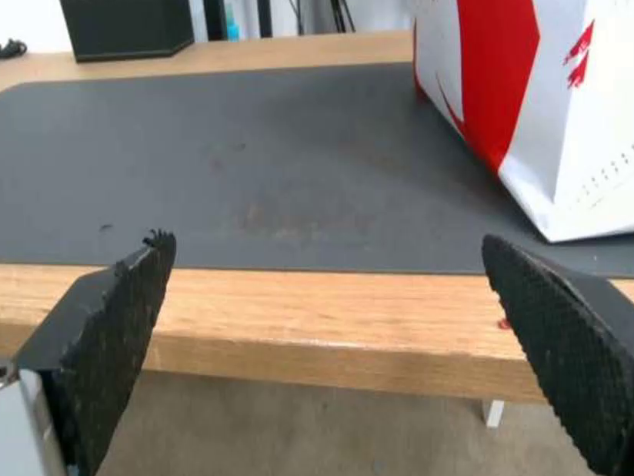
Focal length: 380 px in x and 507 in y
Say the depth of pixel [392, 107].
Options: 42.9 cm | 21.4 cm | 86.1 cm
42.9 cm
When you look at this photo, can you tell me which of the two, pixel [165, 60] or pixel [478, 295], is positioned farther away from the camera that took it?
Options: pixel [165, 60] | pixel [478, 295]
pixel [165, 60]
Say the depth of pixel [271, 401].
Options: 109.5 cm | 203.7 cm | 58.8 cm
109.5 cm
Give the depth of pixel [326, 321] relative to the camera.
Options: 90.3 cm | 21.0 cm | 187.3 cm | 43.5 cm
21.0 cm
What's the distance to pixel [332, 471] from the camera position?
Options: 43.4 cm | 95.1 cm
95.1 cm
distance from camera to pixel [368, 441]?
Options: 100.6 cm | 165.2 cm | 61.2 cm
100.6 cm
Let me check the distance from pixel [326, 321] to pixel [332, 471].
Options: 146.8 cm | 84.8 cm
84.8 cm
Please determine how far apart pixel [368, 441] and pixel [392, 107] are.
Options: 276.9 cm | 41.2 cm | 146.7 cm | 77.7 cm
77.7 cm
